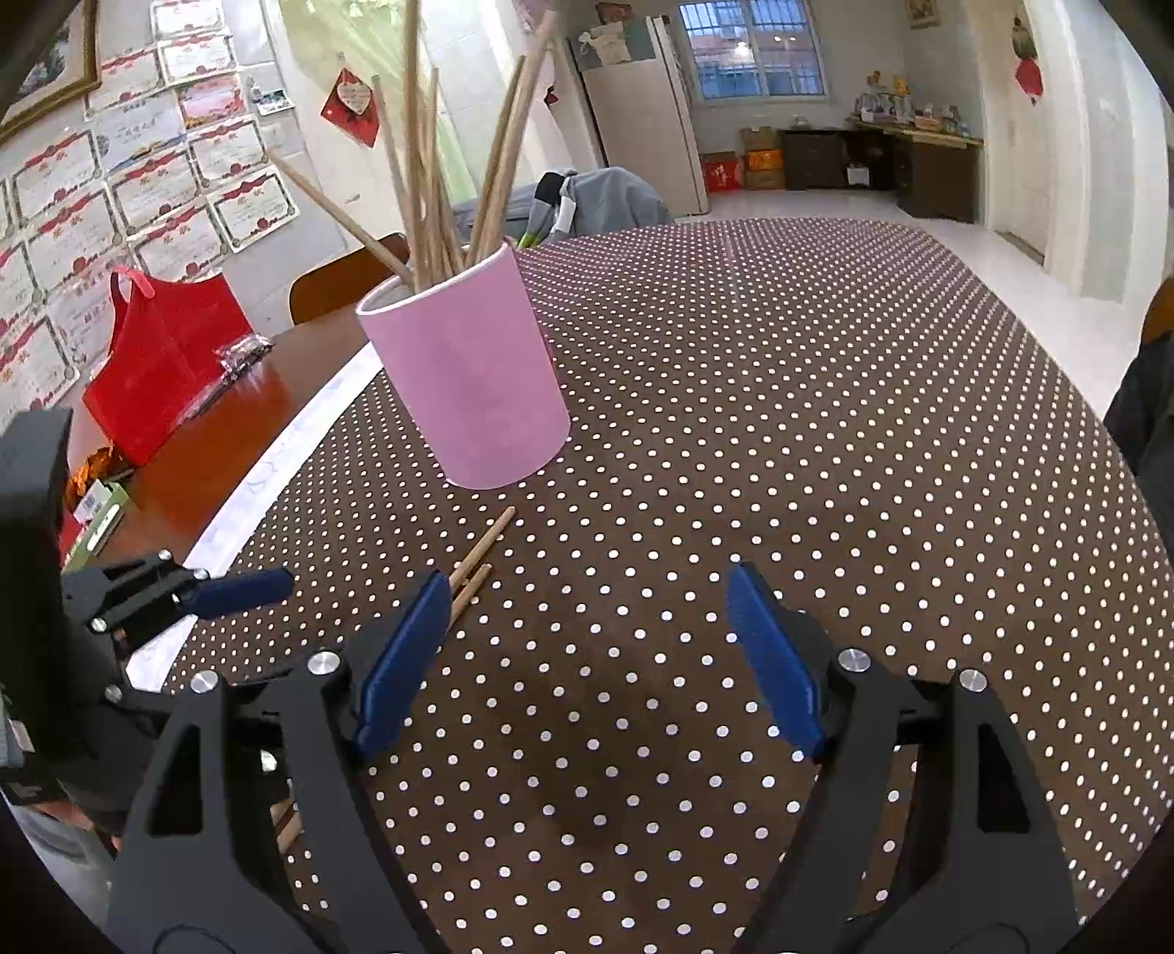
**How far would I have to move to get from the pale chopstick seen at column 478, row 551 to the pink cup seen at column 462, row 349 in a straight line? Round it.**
Close to 9 cm.

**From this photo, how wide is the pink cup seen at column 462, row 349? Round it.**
It's about 8 cm across.

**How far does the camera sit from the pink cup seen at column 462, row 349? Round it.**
Estimated at 19 cm.

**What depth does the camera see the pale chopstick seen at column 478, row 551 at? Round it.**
21 cm.

